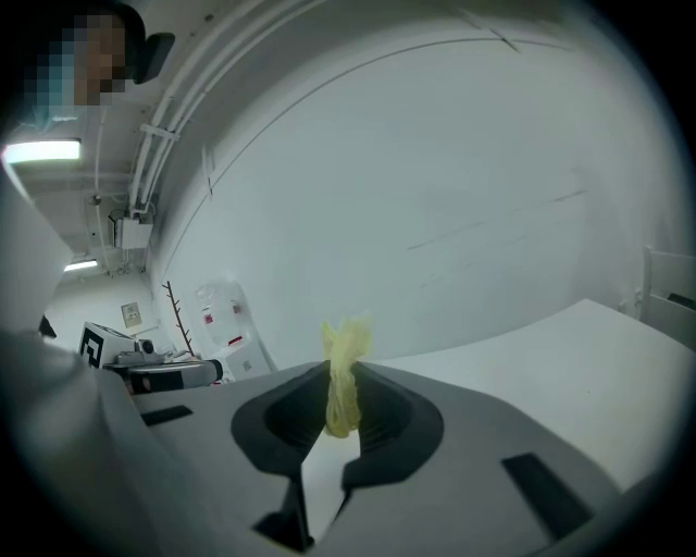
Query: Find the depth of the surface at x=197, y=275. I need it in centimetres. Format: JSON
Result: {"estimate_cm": 135.0}
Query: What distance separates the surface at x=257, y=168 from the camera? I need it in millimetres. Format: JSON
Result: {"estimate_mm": 848}
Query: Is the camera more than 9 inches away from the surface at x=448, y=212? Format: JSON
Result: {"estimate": true}
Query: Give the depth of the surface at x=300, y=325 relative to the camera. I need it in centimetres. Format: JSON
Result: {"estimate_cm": 87.9}
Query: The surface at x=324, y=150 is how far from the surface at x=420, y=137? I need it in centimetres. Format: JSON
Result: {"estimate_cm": 44.3}
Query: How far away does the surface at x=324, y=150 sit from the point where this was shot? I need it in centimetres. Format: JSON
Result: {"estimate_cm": 68.1}
